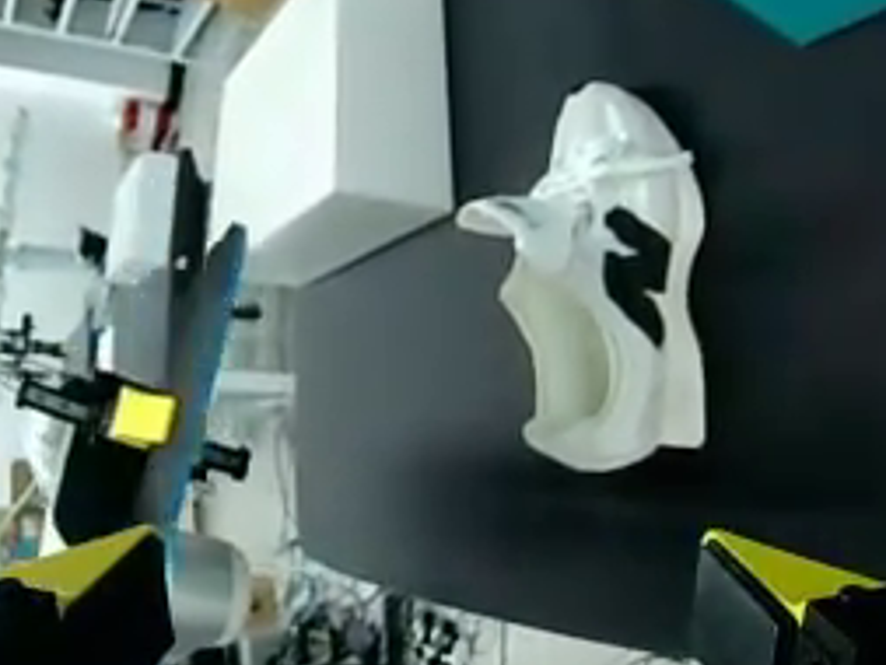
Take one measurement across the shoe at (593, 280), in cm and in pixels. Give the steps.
Actual span ≈ 14.0 cm
Endpoints: (506, 307), (693, 250)
Apparent span = √((693 − 506)² + (307 − 250)²) = 195 px
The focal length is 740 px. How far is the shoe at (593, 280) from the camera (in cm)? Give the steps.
Depth = focal length × actual span / apparent span = 740 × 14.0 / 195 = 53.1 cm
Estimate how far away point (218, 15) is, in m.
4.503
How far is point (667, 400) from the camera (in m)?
0.479
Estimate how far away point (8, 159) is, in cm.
387.2
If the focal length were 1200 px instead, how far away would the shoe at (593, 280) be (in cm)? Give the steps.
Depth = focal length × actual span / apparent span = 1200 × 14.0 / 195 = 86.2 cm
